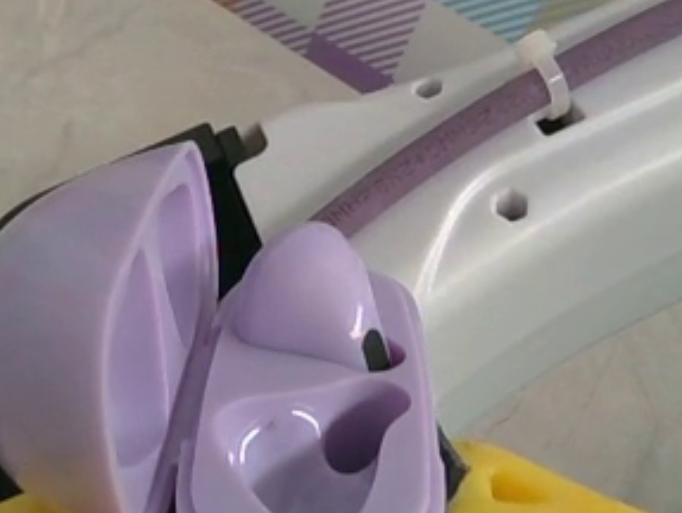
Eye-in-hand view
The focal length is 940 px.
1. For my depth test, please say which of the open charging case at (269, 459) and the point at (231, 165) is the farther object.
The point at (231, 165) is the farther one.
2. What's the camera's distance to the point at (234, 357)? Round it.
The point at (234, 357) sits about 0.08 m away.
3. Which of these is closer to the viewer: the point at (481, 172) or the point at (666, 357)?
The point at (481, 172), I think.
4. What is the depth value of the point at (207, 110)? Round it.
It's 0.69 m away.
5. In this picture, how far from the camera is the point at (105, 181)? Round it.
It's roughly 0.08 m from the lens.
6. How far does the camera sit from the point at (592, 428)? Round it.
About 0.59 m from the camera.
